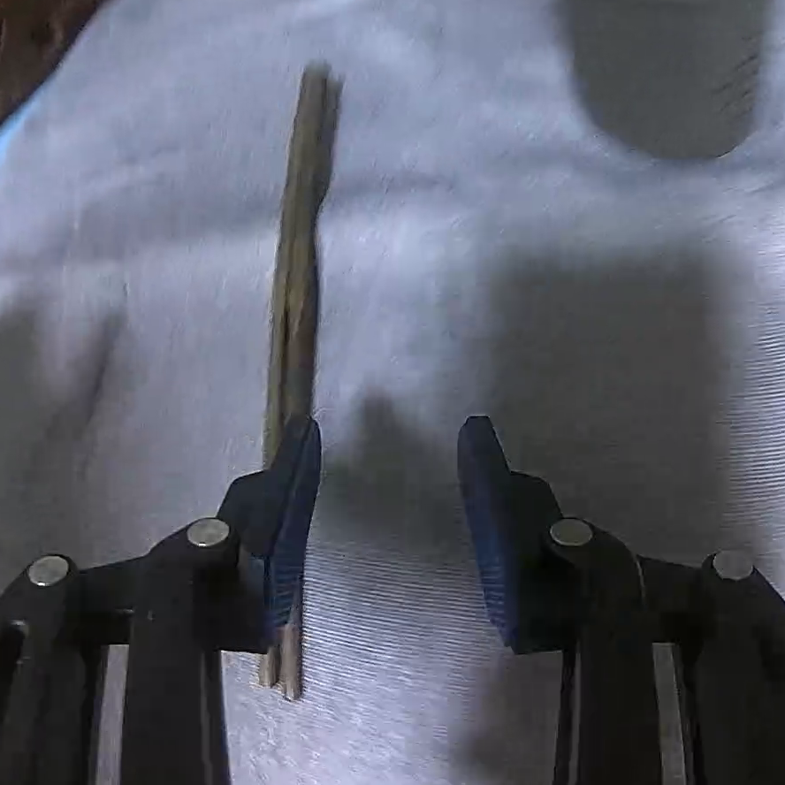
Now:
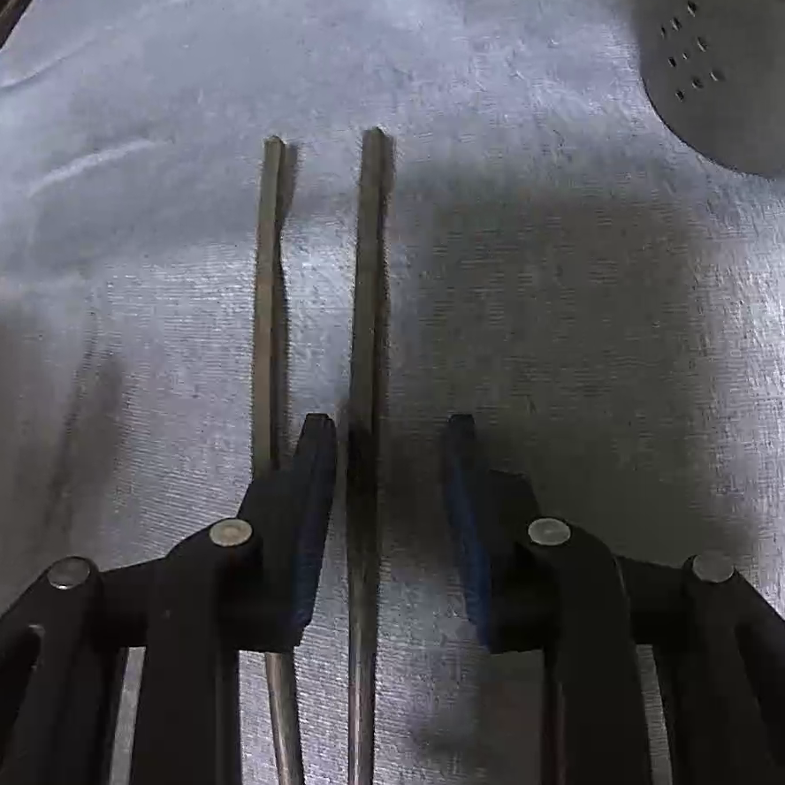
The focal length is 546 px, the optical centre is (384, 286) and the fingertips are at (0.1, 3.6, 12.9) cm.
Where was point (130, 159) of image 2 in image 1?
[159, 175]
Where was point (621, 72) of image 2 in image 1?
[561, 87]
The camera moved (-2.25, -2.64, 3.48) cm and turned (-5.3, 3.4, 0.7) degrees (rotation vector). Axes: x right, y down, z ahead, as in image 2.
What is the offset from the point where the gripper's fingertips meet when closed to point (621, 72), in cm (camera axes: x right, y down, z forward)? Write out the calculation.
In image 1: (561, 87)
Lens distortion: too large to triangulate
Depth ~ 15.8 cm
Right of the camera ~ 7.8 cm
Down from the camera ~ -7.1 cm
Offset = (right, down, depth) - fingertips = (7.8, -7.1, 15.8) - (0.1, 3.6, 12.9) = (7.7, -10.7, 2.9) cm
Between the fingers? no
